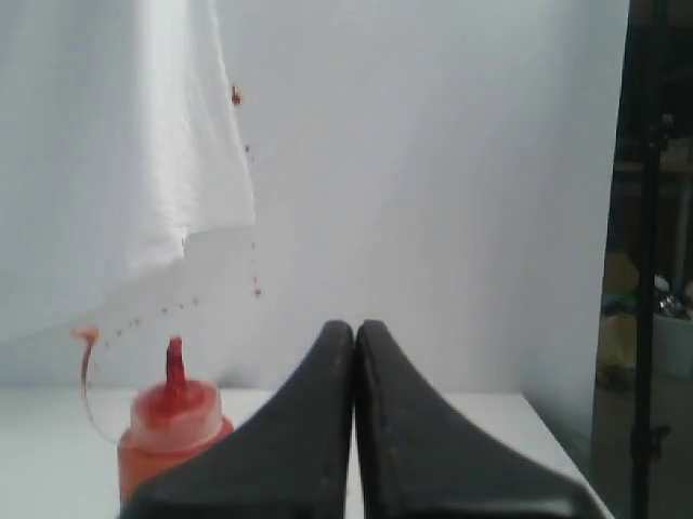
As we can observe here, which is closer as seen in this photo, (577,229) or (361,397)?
(361,397)

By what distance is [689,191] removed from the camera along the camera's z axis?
10.444 feet

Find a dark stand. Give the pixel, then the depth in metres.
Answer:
(649, 261), 0.709 metres

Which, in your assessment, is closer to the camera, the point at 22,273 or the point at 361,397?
the point at 361,397

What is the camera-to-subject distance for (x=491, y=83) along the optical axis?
64.3 centimetres

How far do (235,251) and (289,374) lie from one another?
19.1 cm

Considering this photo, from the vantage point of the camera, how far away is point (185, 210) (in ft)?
2.12

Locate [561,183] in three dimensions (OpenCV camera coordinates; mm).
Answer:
(266, -67, 663)

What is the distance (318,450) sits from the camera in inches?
2.60

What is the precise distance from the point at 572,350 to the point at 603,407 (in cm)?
188.5

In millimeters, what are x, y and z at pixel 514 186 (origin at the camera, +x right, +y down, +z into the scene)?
(212, -64, 670)

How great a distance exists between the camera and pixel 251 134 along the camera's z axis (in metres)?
0.67

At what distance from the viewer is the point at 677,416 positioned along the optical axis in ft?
7.42

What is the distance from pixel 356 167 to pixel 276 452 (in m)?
0.62

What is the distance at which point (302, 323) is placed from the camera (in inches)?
28.74

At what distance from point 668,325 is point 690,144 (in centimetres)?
120.9

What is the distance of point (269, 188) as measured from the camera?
682mm
